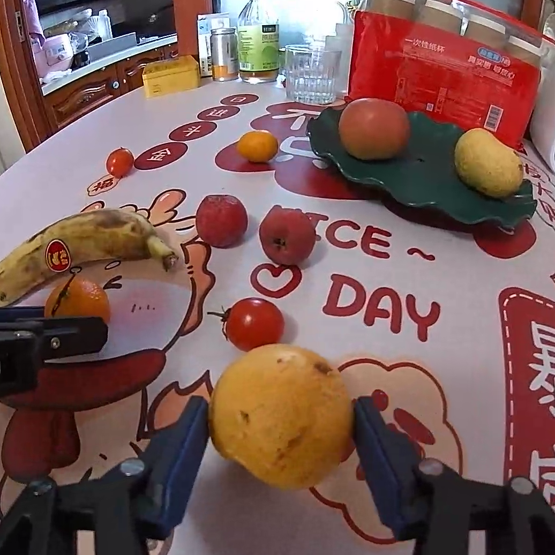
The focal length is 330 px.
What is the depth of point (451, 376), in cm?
15.7
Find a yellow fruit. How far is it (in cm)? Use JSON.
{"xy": [280, 414], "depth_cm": 9.6}
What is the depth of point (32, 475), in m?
0.118
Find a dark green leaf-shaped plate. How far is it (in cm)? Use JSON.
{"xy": [420, 177], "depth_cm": 26.2}
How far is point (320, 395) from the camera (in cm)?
10.1
